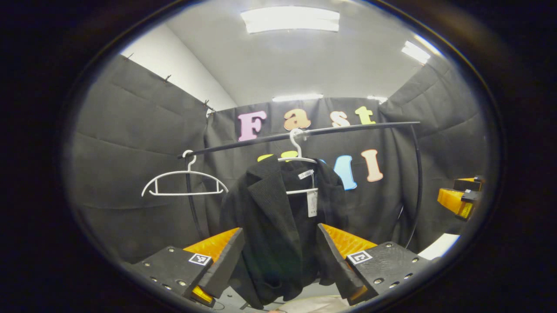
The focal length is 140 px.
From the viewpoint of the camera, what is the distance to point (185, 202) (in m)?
0.824

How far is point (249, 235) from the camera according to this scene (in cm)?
25.3

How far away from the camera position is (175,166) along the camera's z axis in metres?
0.832

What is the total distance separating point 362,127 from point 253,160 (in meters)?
0.926

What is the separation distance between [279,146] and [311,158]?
28.82 inches

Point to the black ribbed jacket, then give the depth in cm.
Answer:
(270, 226), 26.7 cm

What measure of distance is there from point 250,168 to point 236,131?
112.2cm

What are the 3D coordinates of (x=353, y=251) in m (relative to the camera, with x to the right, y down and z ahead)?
(0.060, 0.083, 0.073)

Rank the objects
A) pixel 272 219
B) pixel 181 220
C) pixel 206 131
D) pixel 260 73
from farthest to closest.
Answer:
pixel 260 73, pixel 206 131, pixel 181 220, pixel 272 219

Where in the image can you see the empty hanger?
(182, 182)

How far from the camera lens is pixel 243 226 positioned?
25.4 centimetres

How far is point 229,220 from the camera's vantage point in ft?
0.829

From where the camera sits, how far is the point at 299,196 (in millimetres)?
390

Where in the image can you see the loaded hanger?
(300, 162)

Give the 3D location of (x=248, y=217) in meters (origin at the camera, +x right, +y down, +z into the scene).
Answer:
(-0.062, 0.140, 0.263)

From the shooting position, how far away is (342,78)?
6.719ft

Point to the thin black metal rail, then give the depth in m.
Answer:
(305,133), 0.413 m

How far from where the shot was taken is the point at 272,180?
0.957ft

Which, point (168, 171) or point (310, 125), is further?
point (310, 125)

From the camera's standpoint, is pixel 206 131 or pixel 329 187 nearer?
pixel 329 187

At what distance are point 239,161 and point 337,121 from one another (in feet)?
3.110
